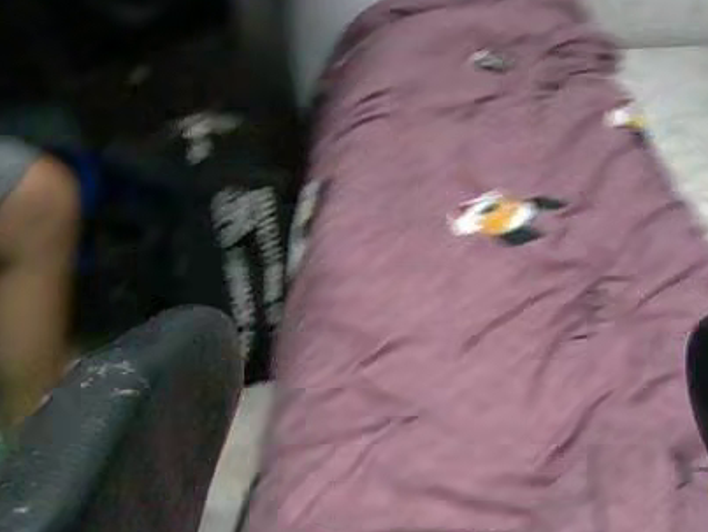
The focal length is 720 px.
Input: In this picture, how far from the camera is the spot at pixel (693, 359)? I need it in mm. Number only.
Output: 96
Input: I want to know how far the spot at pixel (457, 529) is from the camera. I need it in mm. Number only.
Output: 449
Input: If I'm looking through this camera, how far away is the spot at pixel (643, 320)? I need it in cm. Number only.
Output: 62.1
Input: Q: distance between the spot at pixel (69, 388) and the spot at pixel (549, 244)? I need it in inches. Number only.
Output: 28.1
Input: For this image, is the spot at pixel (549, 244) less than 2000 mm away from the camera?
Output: yes
